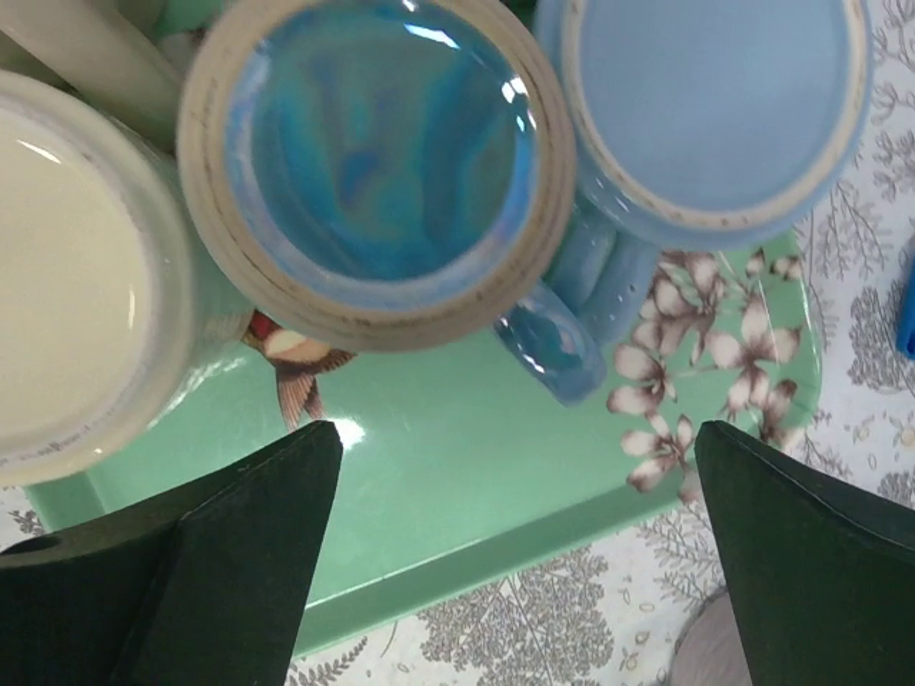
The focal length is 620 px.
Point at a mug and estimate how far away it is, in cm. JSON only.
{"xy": [87, 315], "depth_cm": 14.7}
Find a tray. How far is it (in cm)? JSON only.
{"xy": [483, 485], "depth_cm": 26.2}
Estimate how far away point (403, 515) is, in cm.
25.8
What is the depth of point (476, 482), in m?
0.261
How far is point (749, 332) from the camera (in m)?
0.275
